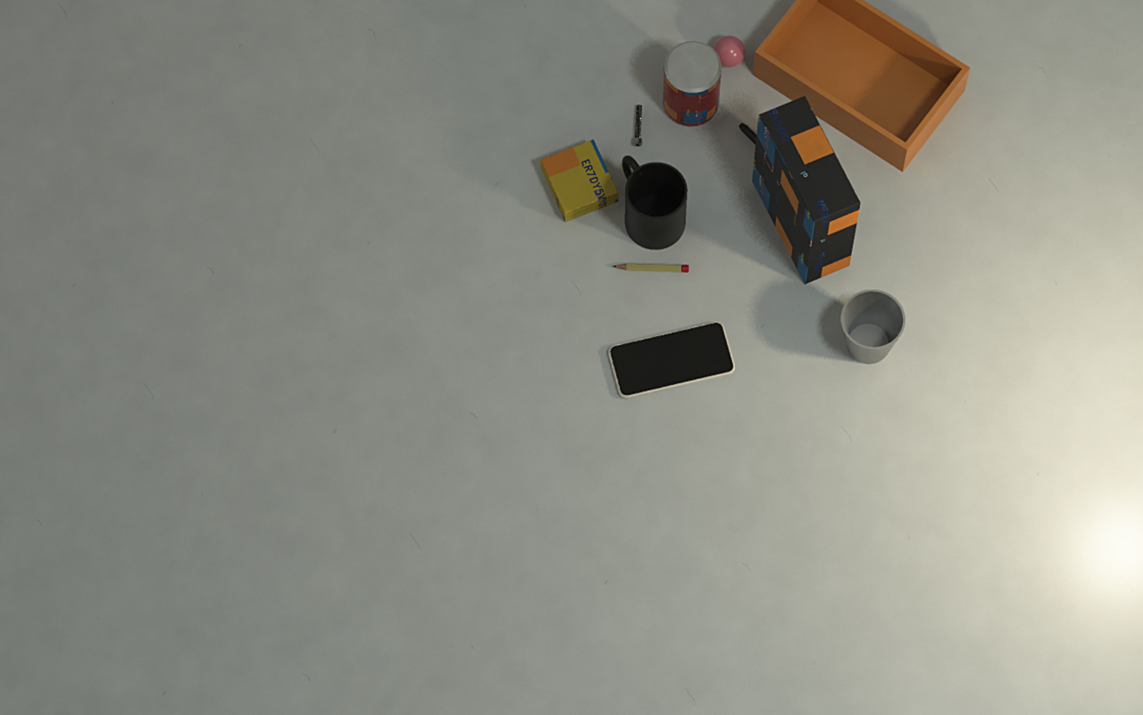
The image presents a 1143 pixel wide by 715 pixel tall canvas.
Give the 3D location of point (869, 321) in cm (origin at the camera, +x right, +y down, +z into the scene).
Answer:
(38.1, -4.6, 417.5)

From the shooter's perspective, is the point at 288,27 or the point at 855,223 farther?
the point at 288,27

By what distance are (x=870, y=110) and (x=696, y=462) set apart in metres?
0.542

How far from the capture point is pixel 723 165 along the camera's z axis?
4268 mm

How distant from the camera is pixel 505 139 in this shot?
14.057ft

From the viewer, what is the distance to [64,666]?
4.031m

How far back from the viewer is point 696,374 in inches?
163.53

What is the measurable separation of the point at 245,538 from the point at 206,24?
724mm

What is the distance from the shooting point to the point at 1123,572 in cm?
406.1

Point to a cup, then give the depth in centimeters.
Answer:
[871, 324], 418.0 centimeters

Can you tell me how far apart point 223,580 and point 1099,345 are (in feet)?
3.782

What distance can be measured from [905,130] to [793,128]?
27.0 centimetres

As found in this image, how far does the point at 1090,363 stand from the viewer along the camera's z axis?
4.162 metres

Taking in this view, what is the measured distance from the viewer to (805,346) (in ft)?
13.696

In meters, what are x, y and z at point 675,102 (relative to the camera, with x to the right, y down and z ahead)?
(0.135, -0.331, 4.232)

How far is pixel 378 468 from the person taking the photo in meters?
4.121

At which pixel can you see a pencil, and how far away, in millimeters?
(654, 267), 4206 millimeters
